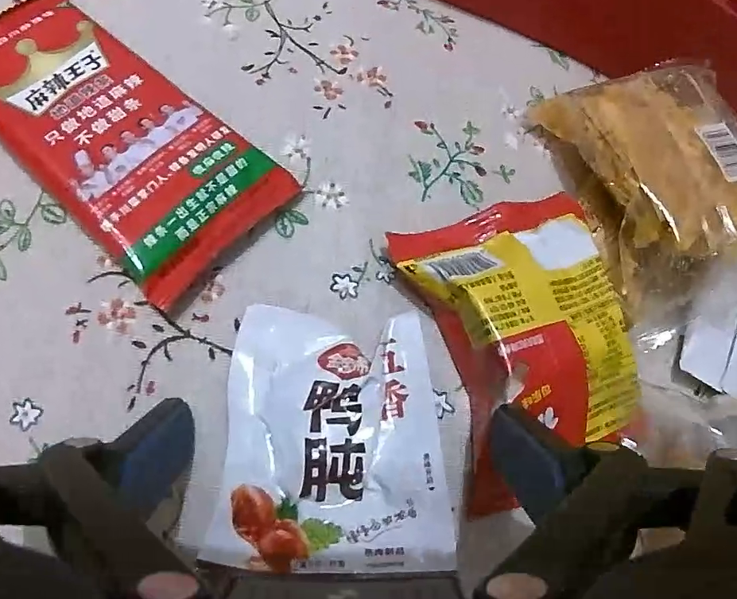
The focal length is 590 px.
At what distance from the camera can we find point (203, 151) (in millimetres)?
176

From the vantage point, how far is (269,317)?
170 mm

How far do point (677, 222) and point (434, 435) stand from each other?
0.111 meters

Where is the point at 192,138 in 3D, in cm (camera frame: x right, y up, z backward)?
(-5.6, 5.1, -17.7)

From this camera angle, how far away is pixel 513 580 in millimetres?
64

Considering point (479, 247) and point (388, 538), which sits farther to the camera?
point (479, 247)

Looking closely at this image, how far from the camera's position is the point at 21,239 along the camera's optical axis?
158 millimetres

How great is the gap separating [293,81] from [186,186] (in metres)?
0.064

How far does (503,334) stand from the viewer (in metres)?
0.162

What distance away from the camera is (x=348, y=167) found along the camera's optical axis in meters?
0.198

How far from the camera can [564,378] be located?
16.5cm

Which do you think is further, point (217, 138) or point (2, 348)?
point (217, 138)

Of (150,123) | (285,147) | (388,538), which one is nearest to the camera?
(388,538)

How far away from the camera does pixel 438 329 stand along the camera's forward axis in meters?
0.179

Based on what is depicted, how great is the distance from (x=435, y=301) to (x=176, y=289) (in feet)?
0.249

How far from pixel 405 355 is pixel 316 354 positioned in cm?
2.4

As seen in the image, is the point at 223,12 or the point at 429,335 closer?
the point at 429,335

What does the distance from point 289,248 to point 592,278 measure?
0.326 ft

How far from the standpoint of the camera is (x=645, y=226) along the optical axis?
0.605 ft

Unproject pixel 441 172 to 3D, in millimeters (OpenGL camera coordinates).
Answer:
(26, 45, -208)

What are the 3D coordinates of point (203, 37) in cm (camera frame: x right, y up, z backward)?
(-6.2, 9.8, -20.2)

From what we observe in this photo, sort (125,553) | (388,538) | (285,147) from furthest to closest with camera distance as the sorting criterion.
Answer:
1. (285,147)
2. (388,538)
3. (125,553)

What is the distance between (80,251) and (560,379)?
147 mm
